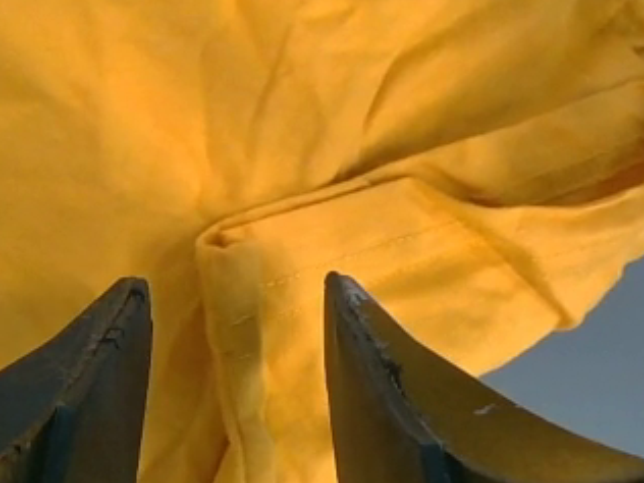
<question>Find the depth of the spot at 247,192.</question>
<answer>about 16.9 cm</answer>
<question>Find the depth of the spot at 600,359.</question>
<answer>about 24.4 cm</answer>
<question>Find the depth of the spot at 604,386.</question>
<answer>about 24.4 cm</answer>
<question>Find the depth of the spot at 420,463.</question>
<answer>about 7.1 cm</answer>
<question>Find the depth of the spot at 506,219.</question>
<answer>about 18.3 cm</answer>
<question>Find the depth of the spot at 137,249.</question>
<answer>about 15.9 cm</answer>
